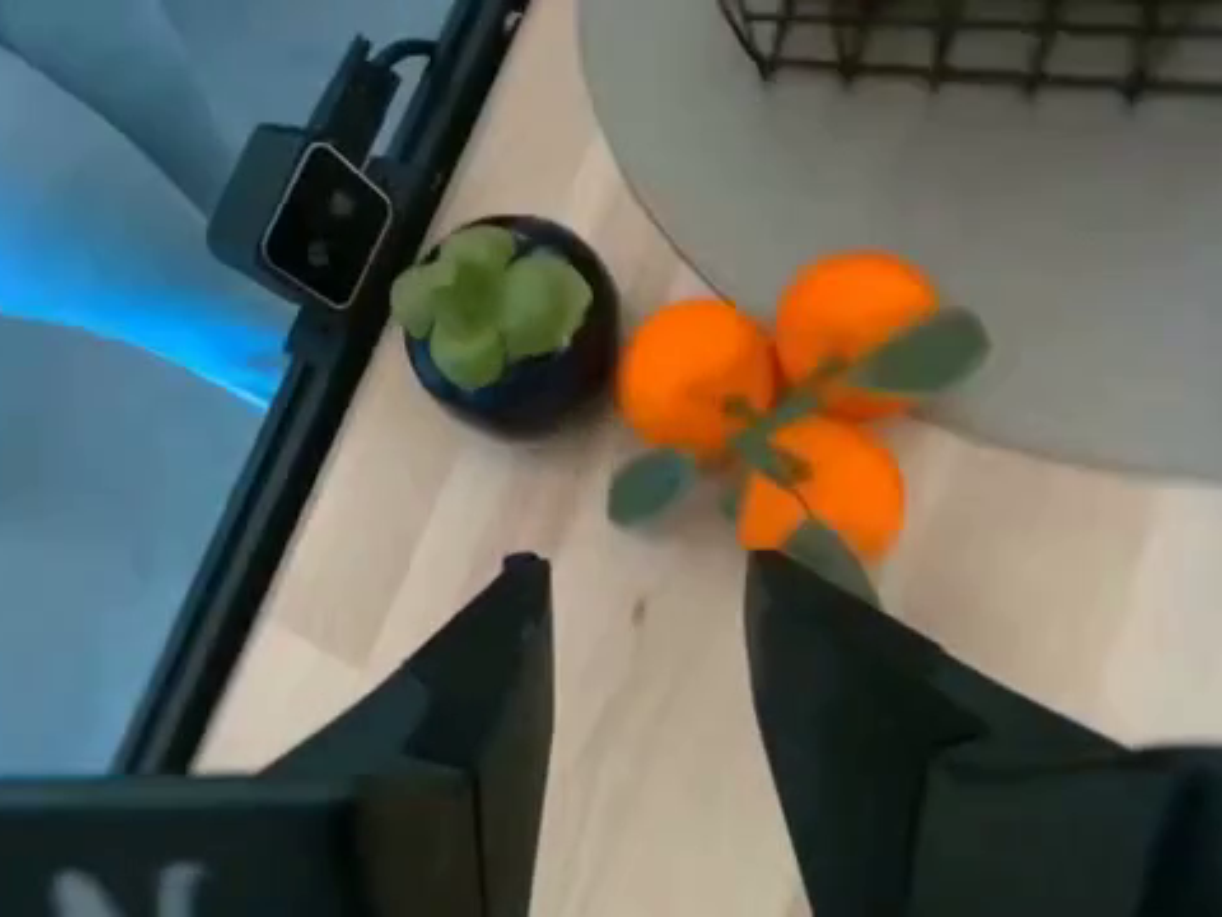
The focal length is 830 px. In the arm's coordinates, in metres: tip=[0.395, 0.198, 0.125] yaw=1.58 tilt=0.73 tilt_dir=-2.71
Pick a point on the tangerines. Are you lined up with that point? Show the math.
Tangerines: at (790, 406)
Spot straight below the gripper: (771, 652)
Gap right in the image: about 0.013 m
Gap up in the image: about 0.058 m
Image right, in the arm's axes = (cos(yaw), sin(yaw)) = (cos(1.58), sin(1.58)) = (-0.009, 1.000)
Image up, in the arm's axes = (-sin(yaw), cos(yaw)) = (-1.000, -0.009)
Move = gap right * image right + gap up * image up = 0.013 * (-0.009, 1.000) + 0.058 * (-1.000, -0.009) = (-0.058, 0.012) m
New position = tip + move = (0.395, 0.198) + (-0.058, 0.012) = (0.337, 0.210) m
Length of the move = sqrt((-0.058)^2 + 0.012^2) = 0.059 m
Lined up (within 0.02 m)? 0.059 >= 0.02, so no
